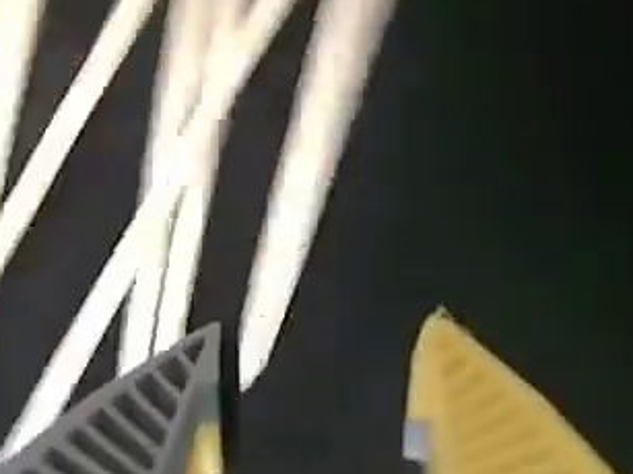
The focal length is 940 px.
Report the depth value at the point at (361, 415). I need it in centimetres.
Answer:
19.7 cm
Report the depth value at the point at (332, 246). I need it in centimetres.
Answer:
18.9 cm
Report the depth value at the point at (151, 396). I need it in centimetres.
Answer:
12.1 cm
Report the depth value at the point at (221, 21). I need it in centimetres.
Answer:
18.0 cm
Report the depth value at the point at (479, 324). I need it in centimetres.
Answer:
18.8 cm
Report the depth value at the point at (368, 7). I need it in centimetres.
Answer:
17.4 cm
